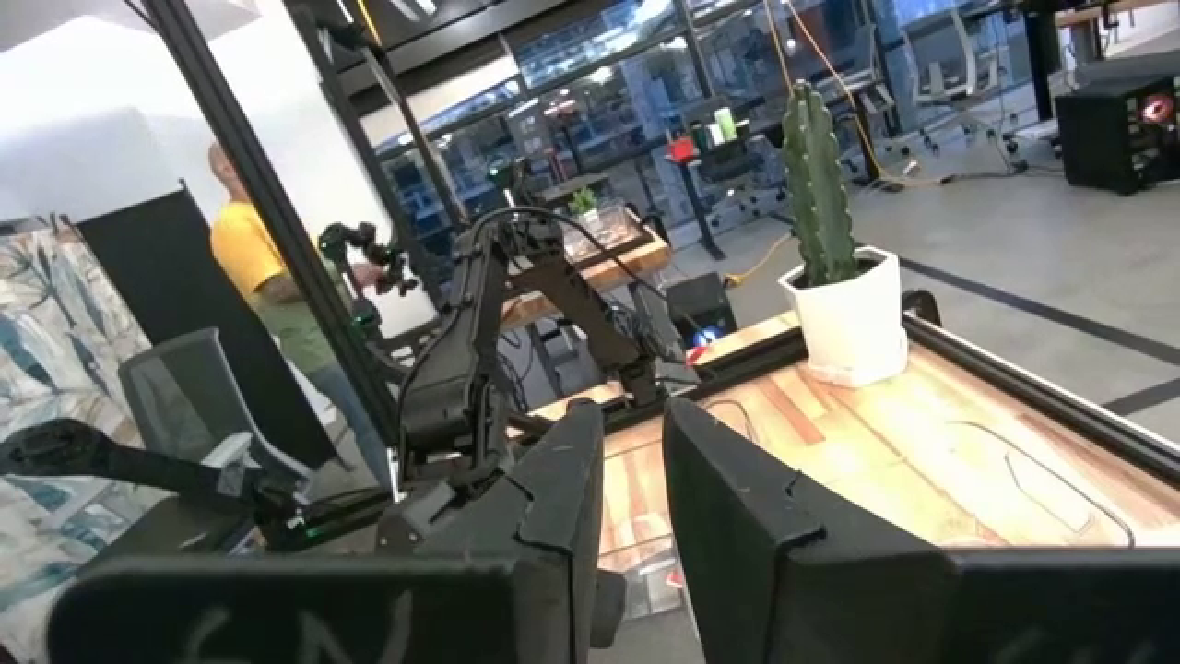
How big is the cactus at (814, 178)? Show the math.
Real size ≈ 23.9 cm
Edge pixels: (797, 83), (834, 283)
Size in pixels = √((834 - 797)² + (283 - 83)²) = 203 px
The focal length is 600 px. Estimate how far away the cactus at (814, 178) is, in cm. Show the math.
Distance from the camera = focal length · real size / size in pixels = 600 · 23.9 / 203 = 70.6 cm
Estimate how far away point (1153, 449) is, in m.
0.490
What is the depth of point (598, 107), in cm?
474.7
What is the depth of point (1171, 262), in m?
2.191
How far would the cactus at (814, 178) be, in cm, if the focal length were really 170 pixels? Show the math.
Distance from the camera = focal length · real size / size in pixels = 170 · 23.9 / 203 = 20.0 cm
